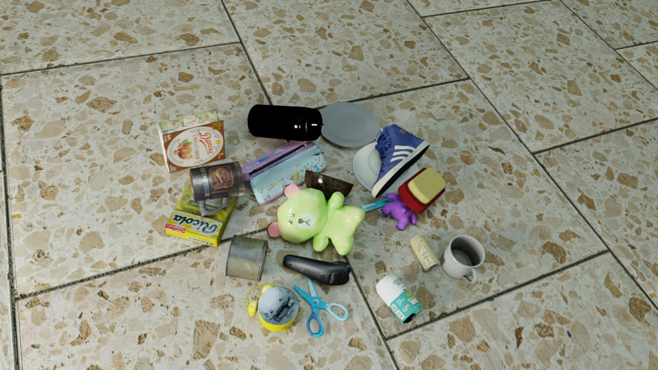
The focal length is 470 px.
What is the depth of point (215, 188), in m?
1.016
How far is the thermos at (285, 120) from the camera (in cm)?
119.4
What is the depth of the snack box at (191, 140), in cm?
112.9
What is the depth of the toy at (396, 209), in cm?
116.0
